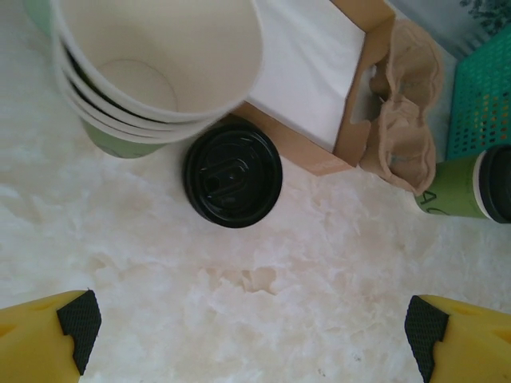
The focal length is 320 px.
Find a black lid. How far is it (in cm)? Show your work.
Location: (233, 165)
Edge pixels: (197, 139), (269, 211)
Size in the image = √((269 - 197)² + (211 - 139)²) = 102 px
Real size ≈ 9.0 cm
Depth = focal length × real size / size in the image = 320 × 9.0 / 102 = 28.2 cm
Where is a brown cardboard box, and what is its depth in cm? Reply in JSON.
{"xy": [373, 16], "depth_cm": 37.3}
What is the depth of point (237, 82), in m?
0.155
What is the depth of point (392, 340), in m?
0.391
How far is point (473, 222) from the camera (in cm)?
50.3
